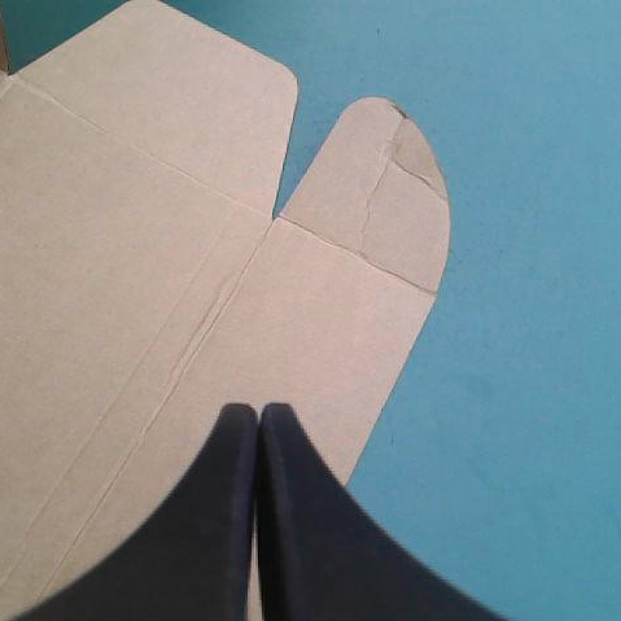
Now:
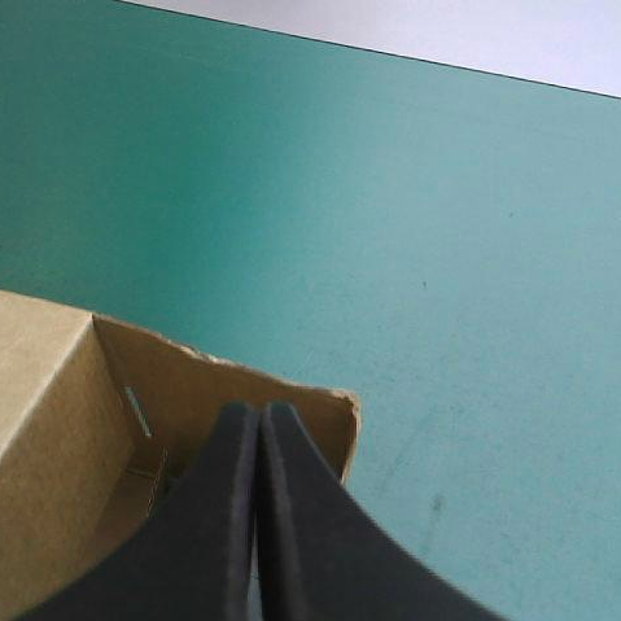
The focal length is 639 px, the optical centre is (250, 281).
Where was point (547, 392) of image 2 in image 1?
[490, 132]
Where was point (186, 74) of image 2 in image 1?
out of view
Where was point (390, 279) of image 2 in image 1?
[339, 28]
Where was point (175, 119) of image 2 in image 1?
out of view
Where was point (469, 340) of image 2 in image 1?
[417, 86]
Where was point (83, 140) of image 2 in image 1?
out of view
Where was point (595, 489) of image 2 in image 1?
[531, 215]
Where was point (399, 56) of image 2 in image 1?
out of view
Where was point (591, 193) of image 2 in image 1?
out of view
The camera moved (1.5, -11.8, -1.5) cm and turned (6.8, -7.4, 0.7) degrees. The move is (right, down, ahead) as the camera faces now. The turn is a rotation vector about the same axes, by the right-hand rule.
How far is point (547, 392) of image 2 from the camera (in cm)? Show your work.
Match in image 1: (490, 132)
Lens distortion: small
Corrected for the turn = (490, 132) rotated by (-6.8, 7.4, -0.7) degrees = (582, 200)
Shift in y = 200 - 392 = -192 px
Pixels from centre = 200 - 281 = -81 px
Depth = (focal length * move down - pixels from centre * move ahead) / shift = (639 * (-11.8) - (-81) * (-1.5)) / (-192) = (-7540.2 - 121.5) / (-192) = -7661.7 / (-192) = 39.9 cm
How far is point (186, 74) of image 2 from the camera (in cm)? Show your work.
Match in image 1: out of view, so can't triangulate
Depth by eye: about 57.2 cm
